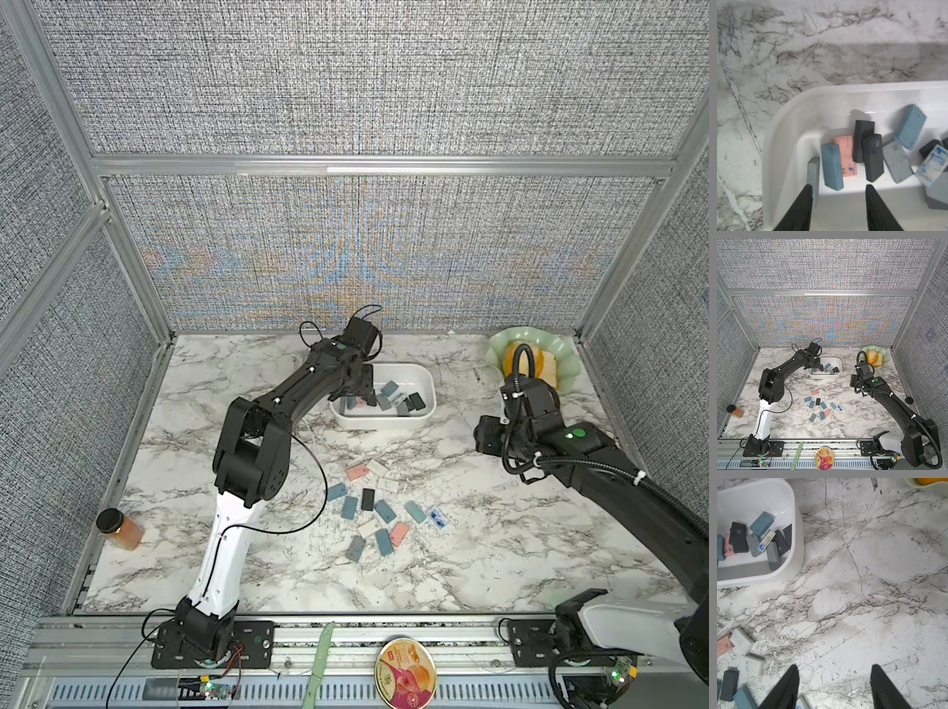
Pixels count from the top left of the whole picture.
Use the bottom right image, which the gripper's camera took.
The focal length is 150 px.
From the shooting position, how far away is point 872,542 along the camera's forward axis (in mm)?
262

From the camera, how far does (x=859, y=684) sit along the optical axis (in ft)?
0.759

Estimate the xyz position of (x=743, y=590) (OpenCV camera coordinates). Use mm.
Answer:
(-182, -7, 305)

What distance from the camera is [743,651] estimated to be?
0.901 ft

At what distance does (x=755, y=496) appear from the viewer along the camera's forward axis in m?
0.274

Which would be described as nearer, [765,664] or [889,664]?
[889,664]

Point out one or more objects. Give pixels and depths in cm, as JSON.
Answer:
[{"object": "marble table", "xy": [925, 578], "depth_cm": 23.4}]

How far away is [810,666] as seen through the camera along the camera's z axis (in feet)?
0.828

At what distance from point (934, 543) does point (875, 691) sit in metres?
0.249

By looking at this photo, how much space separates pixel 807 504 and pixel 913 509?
0.206 meters

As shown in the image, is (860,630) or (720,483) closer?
(860,630)

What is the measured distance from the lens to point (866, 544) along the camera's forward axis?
10.38 inches

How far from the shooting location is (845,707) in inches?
9.10

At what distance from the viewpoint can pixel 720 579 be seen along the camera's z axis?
31.8 centimetres

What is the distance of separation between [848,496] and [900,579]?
0.599 ft

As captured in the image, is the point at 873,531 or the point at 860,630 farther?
the point at 873,531

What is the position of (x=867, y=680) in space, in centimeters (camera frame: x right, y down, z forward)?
(5.6, 12.8, 23.0)

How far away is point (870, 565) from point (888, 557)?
3.2 cm
